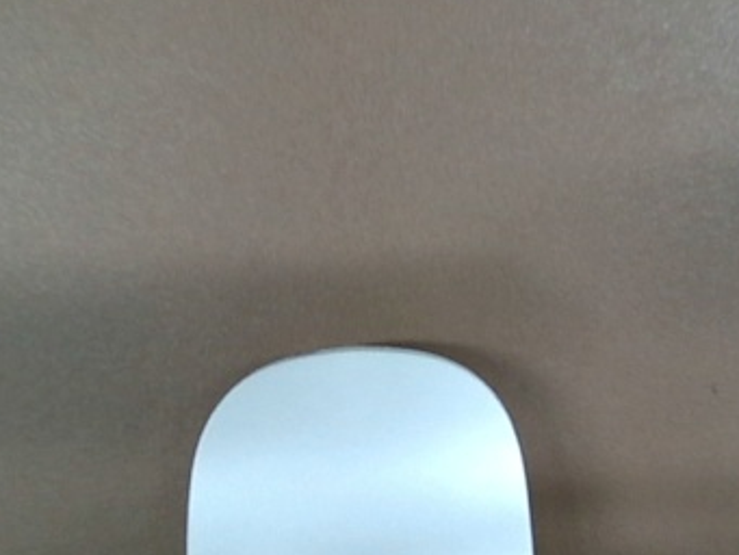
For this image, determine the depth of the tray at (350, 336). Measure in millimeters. No tray in view, so I can't say.
Estimate the camera's range to the mouse at (356, 497). Measure in millimeters. around 144 millimetres
Judging from the image, how far is point (98, 161) from point (40, 412), in millimeters? around 47 millimetres
